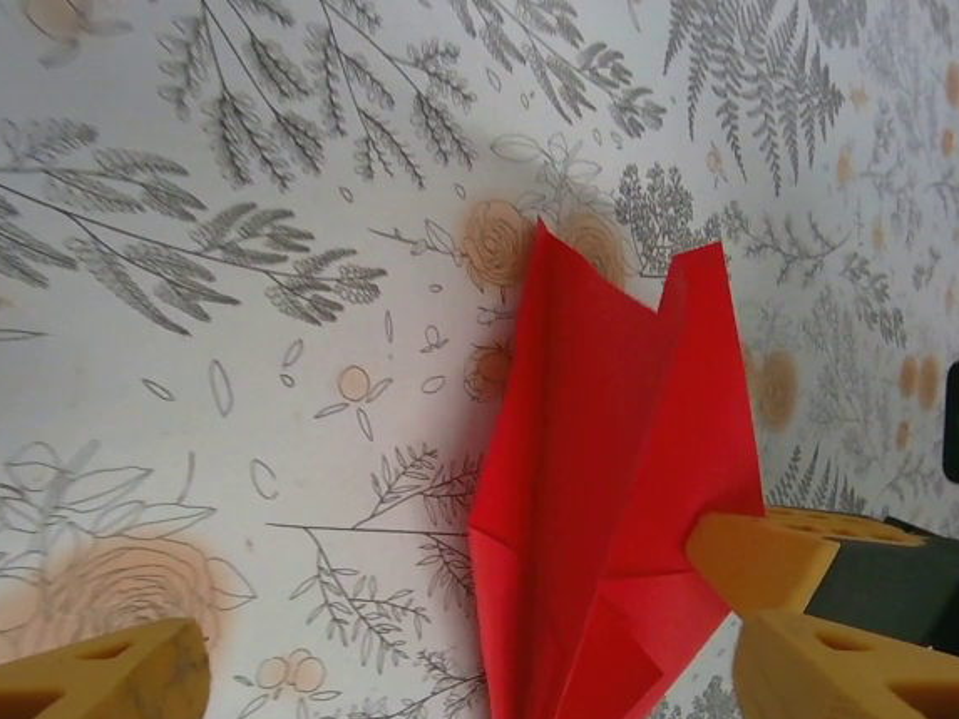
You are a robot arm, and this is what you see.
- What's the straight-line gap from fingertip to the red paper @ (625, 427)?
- Approximately 3.9 in
